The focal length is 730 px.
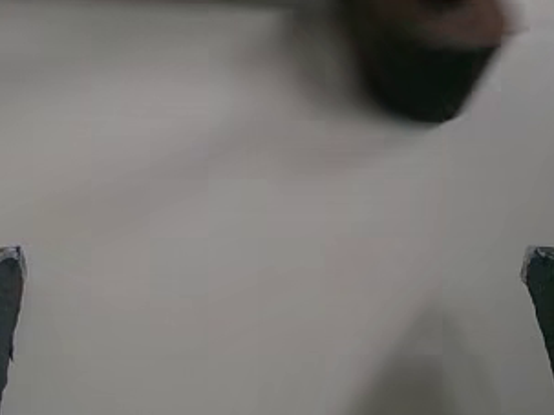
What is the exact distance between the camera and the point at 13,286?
94 millimetres

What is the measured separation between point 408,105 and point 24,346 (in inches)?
3.29

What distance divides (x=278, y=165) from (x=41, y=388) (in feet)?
0.187

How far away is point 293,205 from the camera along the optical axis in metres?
0.126

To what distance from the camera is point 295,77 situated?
0.144m

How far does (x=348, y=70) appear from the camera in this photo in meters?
0.148

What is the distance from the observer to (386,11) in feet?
0.443

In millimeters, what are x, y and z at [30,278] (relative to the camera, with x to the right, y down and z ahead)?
(-37, 11, 105)

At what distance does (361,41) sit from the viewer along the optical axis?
0.145m

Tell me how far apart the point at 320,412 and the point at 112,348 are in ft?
0.103

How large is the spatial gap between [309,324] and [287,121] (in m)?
0.042

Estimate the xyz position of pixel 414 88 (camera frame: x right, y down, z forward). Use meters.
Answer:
(0.025, -0.022, 0.139)

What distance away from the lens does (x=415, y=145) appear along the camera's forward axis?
0.459 feet

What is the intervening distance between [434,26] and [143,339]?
0.076 m

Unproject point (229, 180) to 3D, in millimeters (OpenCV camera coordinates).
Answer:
(-8, -5, 126)

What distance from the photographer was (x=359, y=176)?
0.435ft

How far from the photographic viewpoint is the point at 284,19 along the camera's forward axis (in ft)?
0.505
